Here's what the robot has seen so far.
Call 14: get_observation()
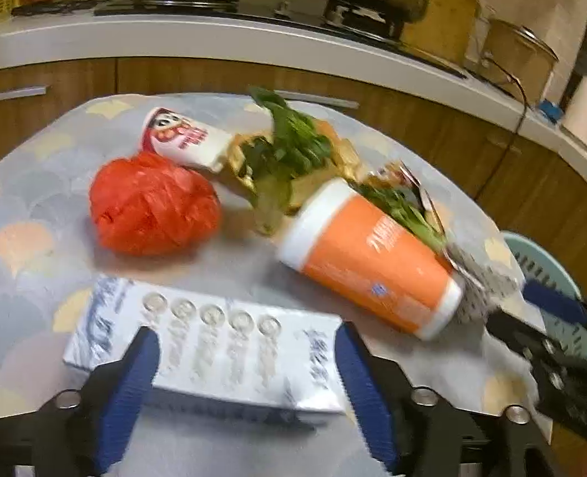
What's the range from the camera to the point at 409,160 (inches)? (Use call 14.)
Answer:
17.0
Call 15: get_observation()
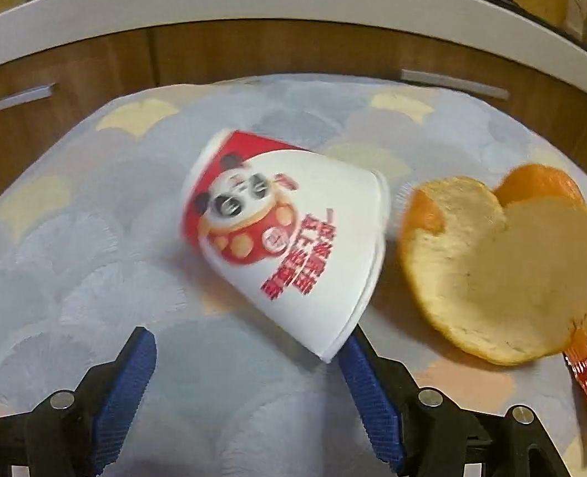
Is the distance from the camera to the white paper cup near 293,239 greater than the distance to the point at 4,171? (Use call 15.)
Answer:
No
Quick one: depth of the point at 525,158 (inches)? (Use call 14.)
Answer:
28.8
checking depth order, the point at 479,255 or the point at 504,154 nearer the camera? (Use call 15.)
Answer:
point at 479,255
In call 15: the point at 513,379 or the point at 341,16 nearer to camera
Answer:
point at 513,379
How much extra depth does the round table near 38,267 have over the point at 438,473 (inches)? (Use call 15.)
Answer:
3.0
